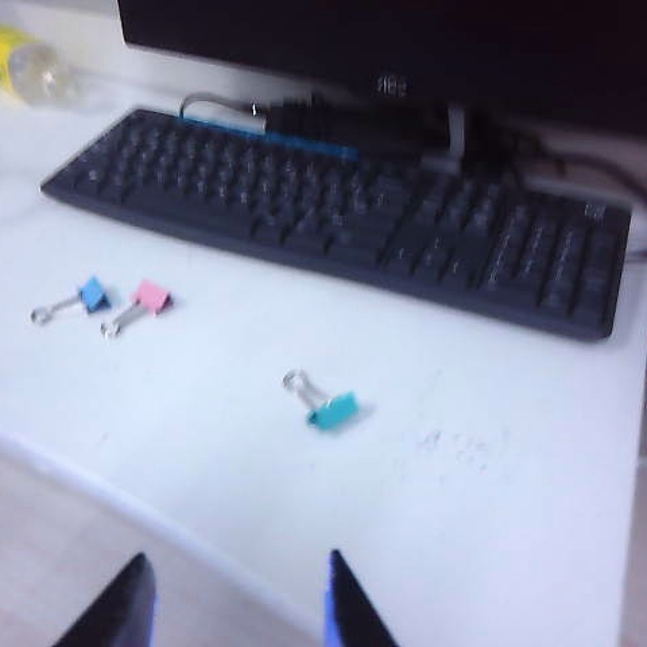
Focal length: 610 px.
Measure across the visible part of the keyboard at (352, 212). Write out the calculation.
Actual size ≈ 43.3 cm
Endpoints: (86, 148), (620, 277)
Size in pixels = √((620 - 86)² + (277 - 148)²) = 549 px
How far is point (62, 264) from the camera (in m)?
0.447
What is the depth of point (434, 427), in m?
0.333
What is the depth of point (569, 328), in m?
0.376
